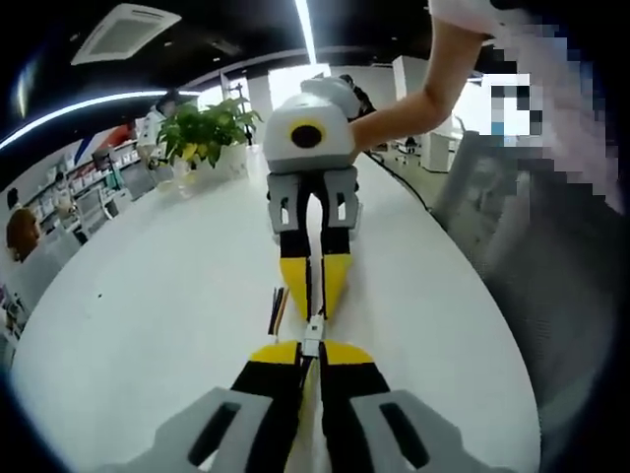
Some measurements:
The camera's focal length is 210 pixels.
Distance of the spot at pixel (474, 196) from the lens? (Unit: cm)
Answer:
22.9 centimeters, roughly.
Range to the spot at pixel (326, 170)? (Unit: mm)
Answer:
181 millimeters from the camera.
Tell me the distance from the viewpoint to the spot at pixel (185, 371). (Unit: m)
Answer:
I'd say 0.136 meters.
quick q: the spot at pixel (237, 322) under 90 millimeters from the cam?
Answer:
no
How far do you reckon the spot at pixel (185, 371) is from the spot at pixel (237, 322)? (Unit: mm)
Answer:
Roughly 75 millimeters in a straight line.
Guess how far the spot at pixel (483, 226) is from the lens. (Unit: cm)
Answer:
It's 21.1 centimeters away.
